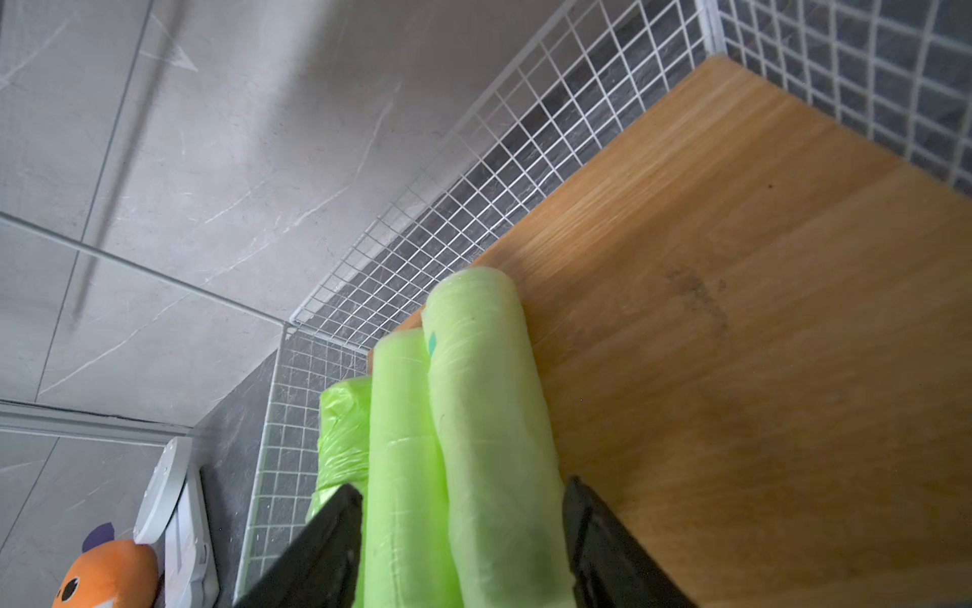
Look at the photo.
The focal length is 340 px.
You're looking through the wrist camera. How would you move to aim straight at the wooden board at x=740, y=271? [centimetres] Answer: Right: 10.0 cm, up: 4.2 cm.
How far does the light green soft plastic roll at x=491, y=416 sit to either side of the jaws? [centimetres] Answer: Right: 0.8 cm.
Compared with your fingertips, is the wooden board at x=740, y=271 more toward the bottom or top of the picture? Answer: Top.
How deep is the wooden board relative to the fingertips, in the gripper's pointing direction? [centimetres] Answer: 5.6 cm.
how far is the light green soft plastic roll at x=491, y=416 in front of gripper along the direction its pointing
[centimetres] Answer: 3.4 cm.
